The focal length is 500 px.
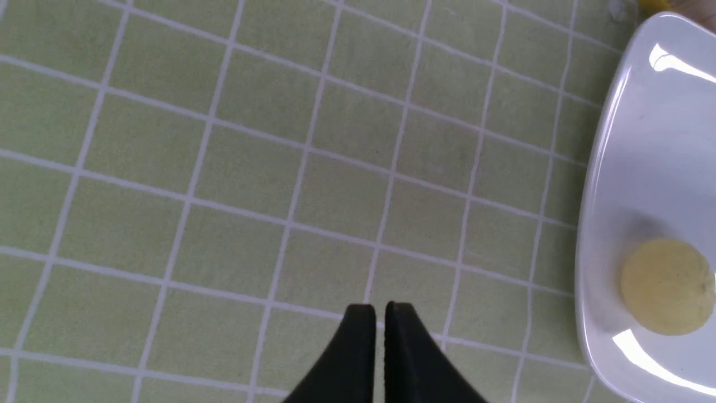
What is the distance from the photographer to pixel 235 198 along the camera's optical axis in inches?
9.59

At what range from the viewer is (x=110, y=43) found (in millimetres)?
234

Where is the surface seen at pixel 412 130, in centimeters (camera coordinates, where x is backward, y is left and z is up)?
(-27.8, -2.8, 4.3)

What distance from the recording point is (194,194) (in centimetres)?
23.8

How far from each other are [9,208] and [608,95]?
0.319 metres

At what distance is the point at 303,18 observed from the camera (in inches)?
10.40

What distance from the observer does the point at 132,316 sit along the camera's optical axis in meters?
0.224

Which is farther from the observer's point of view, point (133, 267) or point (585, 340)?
point (585, 340)

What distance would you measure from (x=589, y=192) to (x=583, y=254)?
3.7 centimetres

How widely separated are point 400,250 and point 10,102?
191mm

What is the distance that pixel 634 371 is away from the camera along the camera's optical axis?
11.65 inches

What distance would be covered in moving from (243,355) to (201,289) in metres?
0.036

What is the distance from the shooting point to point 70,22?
229 millimetres

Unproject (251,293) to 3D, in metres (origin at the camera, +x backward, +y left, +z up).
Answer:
(-0.241, 0.052, -0.041)

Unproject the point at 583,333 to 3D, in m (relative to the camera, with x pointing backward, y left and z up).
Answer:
(-0.284, -0.124, -0.070)

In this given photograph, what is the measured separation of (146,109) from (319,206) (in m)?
0.093

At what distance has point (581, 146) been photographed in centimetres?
31.2

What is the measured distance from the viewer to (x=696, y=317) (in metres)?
0.281

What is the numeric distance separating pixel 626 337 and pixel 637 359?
0.58 inches

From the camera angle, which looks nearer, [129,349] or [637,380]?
[129,349]

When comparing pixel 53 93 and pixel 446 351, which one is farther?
pixel 446 351
